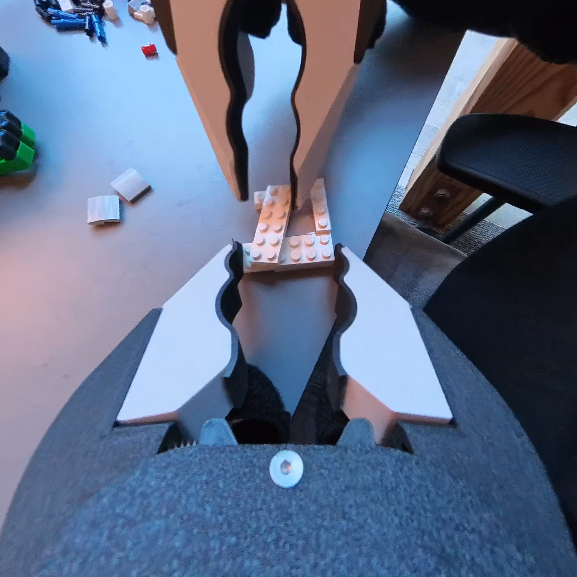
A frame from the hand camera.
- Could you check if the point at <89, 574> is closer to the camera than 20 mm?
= No.
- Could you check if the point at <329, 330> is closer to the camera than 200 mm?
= Yes.
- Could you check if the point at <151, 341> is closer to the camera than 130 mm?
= Yes.
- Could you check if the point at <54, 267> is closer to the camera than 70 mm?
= No.
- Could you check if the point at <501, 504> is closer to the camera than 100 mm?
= Yes.
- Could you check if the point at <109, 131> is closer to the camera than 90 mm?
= No.
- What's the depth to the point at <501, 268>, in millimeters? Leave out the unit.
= 218
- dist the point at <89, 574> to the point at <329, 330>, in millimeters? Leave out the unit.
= 114
